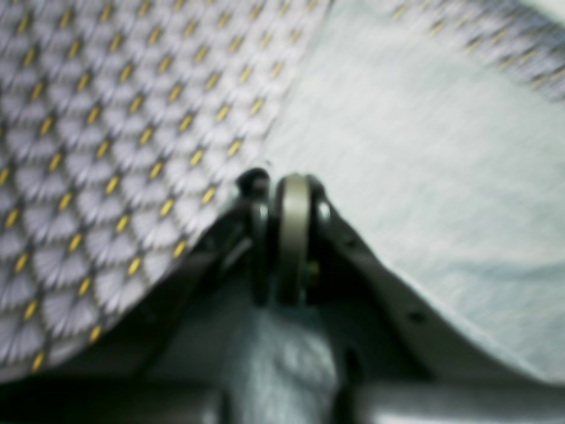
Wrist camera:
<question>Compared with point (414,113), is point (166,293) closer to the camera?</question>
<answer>Yes</answer>
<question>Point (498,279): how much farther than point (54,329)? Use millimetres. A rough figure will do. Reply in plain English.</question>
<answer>55 mm farther.</answer>
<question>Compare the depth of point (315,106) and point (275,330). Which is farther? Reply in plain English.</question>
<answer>Point (315,106) is further away.</answer>
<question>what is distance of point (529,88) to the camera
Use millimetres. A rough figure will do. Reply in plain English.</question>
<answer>305 mm or so.</answer>
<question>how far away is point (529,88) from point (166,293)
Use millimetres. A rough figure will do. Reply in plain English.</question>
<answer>Approximately 378 mm.</answer>
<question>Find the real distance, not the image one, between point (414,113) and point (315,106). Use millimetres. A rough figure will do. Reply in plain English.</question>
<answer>Around 86 mm, point to point.</answer>
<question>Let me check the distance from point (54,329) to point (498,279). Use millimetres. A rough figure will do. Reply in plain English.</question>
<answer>It comes to 290 mm.</answer>
